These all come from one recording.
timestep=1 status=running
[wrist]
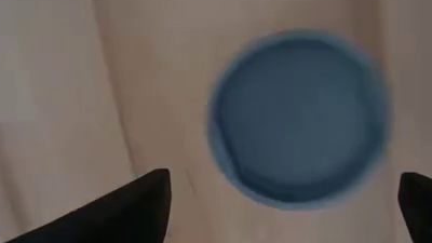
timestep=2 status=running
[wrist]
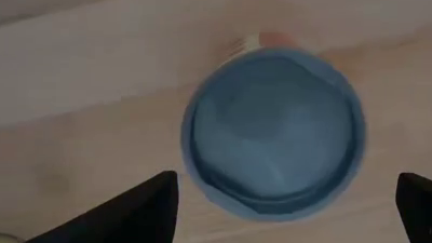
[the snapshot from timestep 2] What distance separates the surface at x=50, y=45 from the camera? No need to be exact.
185 millimetres
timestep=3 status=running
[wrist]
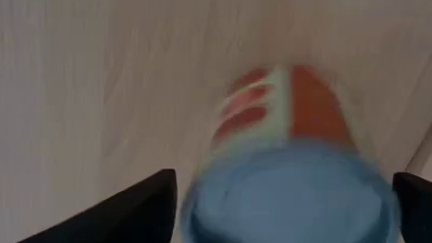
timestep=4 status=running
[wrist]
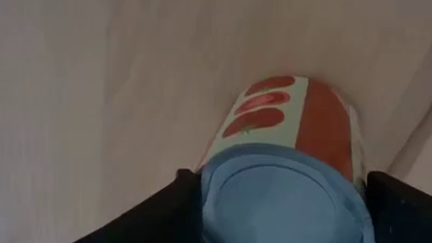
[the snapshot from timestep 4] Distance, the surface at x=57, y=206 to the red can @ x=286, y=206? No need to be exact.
155 millimetres
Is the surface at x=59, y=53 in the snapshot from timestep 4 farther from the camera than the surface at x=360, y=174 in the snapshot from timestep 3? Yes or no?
yes
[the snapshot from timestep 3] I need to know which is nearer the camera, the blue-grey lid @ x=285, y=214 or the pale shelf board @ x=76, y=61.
the blue-grey lid
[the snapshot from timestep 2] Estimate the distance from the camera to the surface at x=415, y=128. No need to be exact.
180 millimetres
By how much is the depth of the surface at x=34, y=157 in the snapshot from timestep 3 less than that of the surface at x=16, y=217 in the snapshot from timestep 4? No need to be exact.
41 millimetres
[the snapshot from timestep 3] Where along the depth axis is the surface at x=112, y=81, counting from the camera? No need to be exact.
156 millimetres
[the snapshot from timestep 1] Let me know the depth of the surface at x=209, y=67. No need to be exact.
180 millimetres
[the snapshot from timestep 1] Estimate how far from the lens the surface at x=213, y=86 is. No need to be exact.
182 millimetres
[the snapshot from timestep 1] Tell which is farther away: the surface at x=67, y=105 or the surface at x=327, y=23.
the surface at x=67, y=105
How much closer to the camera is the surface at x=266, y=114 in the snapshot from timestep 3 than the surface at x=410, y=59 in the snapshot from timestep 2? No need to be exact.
61 millimetres
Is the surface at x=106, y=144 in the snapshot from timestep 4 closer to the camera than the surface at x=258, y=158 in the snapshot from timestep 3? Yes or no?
no
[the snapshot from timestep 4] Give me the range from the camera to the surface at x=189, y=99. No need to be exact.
158 millimetres
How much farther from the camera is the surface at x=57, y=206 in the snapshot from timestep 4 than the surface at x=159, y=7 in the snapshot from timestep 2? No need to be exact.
39 millimetres
